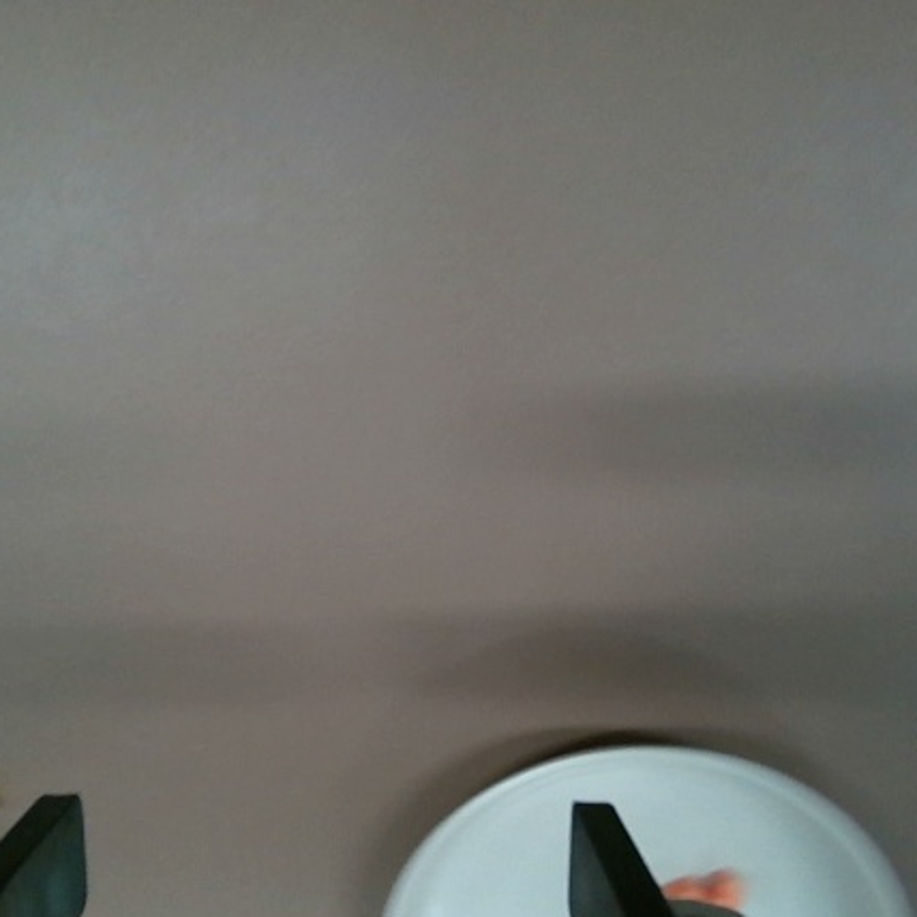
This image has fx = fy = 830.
**To get my fingers lined up with the beige plate at (491, 898), which way and how far do I move sideways? No need to be exact.**
5cm to the right

**Compute the distance along the gripper's forward axis from the finger tips to the beige plate at (491, 898). No need to be exact.**
about 16cm

**Looking through the gripper camera, what's the vertical distance between the gripper's aim line and the beige plate at (491, 898)? No need to be exact.**
12cm down

